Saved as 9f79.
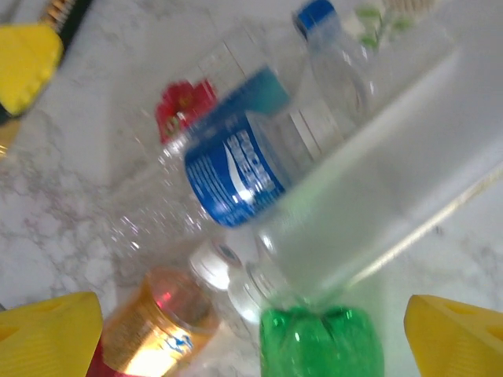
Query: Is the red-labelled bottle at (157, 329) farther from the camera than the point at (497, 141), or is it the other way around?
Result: The red-labelled bottle at (157, 329)
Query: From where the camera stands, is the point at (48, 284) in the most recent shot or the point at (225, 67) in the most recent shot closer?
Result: The point at (225, 67) in the most recent shot
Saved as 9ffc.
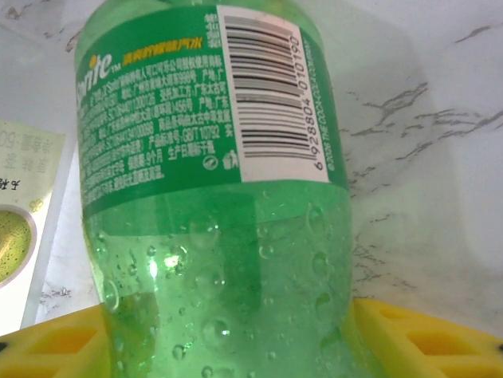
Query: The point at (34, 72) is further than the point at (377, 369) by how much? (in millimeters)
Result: 67 mm
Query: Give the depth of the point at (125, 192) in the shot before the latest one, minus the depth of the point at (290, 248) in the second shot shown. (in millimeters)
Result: 204 mm
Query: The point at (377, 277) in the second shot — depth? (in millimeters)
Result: 93 mm
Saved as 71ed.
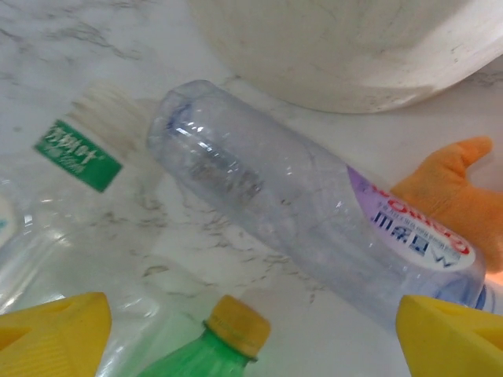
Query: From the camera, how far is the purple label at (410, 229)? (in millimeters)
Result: 123 mm
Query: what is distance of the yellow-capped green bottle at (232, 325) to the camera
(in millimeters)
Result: 144 mm
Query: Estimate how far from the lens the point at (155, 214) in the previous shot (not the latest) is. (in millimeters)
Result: 65 mm
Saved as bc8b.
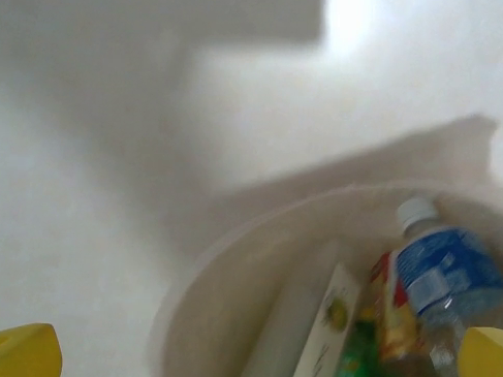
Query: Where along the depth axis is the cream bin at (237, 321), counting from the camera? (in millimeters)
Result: 368 mm
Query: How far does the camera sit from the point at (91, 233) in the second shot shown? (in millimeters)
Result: 73 mm
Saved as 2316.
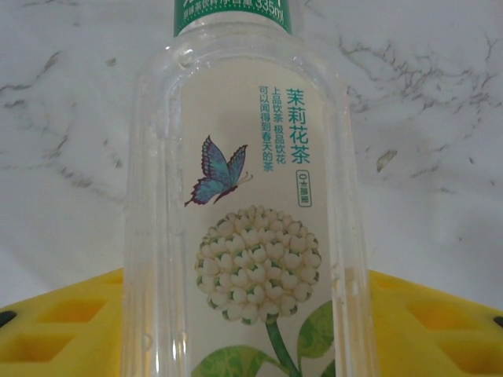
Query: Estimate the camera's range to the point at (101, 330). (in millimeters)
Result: 61 mm
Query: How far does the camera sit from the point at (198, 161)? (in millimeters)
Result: 62 mm
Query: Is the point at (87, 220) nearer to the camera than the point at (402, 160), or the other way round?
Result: The point at (87, 220)
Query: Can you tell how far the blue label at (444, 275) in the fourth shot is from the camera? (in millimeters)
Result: 265 mm
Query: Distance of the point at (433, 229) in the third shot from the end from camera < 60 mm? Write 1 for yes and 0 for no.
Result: 0
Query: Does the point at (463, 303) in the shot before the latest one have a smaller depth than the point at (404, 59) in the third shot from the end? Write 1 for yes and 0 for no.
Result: 0
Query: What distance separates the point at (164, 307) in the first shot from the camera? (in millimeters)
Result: 174 mm
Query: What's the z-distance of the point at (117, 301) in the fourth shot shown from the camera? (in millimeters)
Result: 525 mm
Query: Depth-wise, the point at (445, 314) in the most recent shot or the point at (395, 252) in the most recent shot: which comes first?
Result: The point at (445, 314) in the most recent shot
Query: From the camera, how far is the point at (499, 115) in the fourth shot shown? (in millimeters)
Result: 360 mm
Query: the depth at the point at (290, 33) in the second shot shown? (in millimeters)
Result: 79 mm
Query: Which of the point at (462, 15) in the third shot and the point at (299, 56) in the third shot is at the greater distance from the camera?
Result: The point at (299, 56) in the third shot
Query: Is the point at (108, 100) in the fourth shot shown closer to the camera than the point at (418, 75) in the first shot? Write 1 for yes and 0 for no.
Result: 0
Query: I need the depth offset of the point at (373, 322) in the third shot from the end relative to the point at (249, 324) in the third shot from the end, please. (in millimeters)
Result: 24 mm
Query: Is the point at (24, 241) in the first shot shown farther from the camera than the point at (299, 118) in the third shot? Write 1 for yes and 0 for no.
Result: 1
